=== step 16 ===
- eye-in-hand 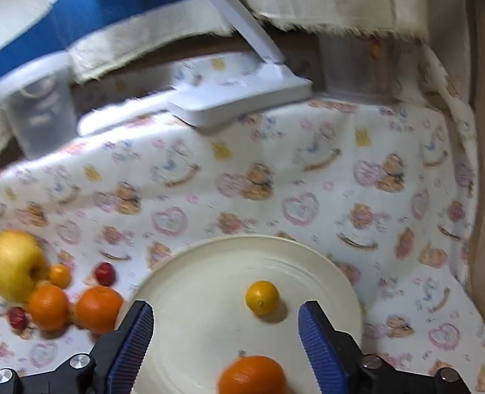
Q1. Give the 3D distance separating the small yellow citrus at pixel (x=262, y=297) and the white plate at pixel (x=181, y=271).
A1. 9.4 cm

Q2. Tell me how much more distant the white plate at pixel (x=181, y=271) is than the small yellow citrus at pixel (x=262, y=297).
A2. 5.2 cm

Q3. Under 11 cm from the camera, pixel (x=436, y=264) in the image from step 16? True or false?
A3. false

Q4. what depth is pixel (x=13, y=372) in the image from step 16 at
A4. 5.1 cm

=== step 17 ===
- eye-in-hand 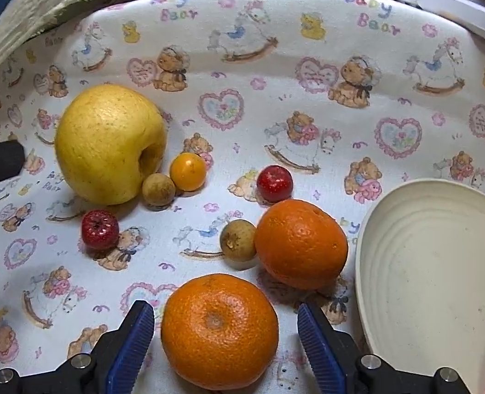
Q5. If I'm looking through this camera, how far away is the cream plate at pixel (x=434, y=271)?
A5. 14.5 cm

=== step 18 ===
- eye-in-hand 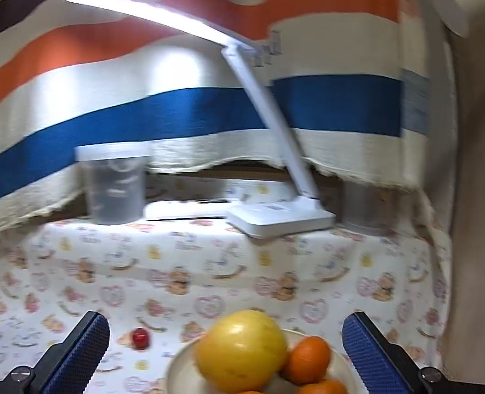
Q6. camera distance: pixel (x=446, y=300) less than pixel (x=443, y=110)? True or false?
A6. true

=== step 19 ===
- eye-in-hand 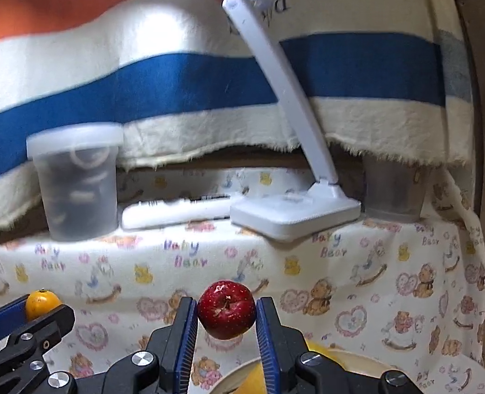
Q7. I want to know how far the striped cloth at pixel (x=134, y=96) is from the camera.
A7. 25.7 cm

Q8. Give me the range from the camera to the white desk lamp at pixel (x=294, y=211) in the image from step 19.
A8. 25.0 cm

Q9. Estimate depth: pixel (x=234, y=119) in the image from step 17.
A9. 20.8 cm

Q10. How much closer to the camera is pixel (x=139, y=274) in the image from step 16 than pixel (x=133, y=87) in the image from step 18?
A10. 8.6 cm

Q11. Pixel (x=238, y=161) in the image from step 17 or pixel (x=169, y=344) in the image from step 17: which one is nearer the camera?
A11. pixel (x=169, y=344) in the image from step 17

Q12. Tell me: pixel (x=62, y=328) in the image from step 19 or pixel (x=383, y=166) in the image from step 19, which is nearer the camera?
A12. pixel (x=62, y=328) in the image from step 19

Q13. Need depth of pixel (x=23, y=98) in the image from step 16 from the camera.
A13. 21.8 cm

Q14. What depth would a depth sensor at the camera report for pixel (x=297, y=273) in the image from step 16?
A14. 25.4 cm

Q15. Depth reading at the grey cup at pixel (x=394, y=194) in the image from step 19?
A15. 28.9 cm

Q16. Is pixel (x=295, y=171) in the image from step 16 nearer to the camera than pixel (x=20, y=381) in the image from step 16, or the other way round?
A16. pixel (x=20, y=381) in the image from step 16

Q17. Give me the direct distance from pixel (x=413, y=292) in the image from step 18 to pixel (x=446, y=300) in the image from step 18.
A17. 5.2 cm

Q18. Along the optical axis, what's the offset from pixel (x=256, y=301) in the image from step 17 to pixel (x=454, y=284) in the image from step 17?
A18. 3.1 cm

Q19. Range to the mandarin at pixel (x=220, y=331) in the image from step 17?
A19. 9.5 cm

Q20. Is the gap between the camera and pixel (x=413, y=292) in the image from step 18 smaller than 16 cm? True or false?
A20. false

